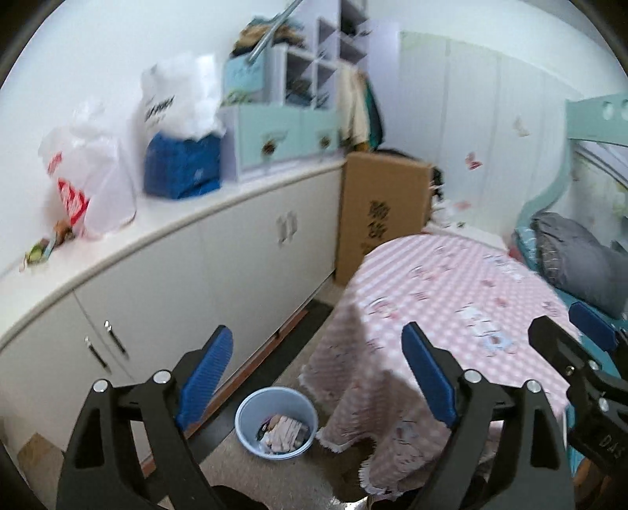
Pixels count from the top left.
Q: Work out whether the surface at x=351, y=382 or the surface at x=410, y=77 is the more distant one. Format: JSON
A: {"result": "surface at x=410, y=77"}
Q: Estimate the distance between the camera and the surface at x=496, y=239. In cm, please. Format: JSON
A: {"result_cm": 141.5}
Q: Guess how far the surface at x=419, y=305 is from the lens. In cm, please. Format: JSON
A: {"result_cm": 39.5}
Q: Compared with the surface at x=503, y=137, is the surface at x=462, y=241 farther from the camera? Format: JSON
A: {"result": false}
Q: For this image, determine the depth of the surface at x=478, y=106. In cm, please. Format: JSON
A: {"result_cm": 115.7}
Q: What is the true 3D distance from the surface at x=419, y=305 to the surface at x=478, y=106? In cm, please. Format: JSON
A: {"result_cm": 171.3}
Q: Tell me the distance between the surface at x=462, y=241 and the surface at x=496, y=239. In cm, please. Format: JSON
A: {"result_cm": 120.5}
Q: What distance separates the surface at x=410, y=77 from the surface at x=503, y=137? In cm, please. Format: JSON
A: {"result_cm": 81.2}
